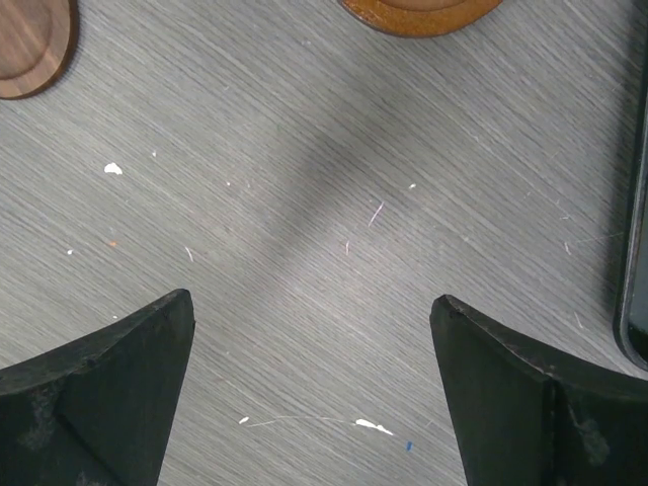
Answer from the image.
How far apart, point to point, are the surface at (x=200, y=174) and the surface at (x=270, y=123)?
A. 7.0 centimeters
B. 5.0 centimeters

B

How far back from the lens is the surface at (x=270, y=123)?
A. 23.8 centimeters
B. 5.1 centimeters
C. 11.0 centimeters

A

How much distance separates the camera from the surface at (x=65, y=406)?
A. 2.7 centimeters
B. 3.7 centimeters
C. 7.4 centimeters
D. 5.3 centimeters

C

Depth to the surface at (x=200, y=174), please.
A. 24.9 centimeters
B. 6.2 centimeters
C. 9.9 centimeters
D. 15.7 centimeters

A

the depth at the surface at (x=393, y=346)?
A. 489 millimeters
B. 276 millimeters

B

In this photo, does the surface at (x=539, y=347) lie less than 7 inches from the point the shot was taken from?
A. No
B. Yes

B

